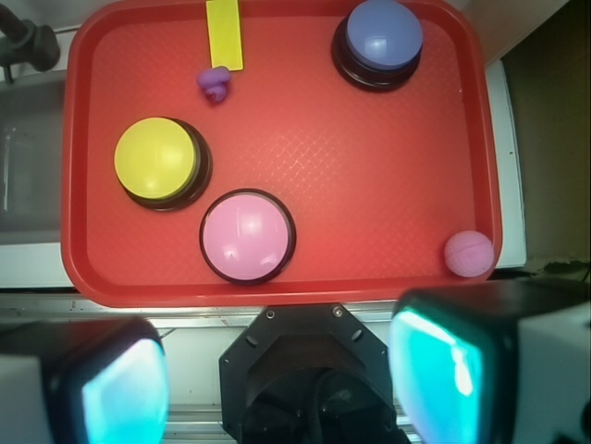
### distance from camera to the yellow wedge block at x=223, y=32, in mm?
312 millimeters, roughly.

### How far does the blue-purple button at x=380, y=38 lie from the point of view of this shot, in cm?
Close to 28.1 centimeters.

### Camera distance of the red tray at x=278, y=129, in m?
About 0.311 meters from the camera.

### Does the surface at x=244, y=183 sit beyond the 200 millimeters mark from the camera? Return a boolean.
true

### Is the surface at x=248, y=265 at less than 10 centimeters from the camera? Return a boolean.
false

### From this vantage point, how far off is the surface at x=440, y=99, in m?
Looks like 0.316 meters.

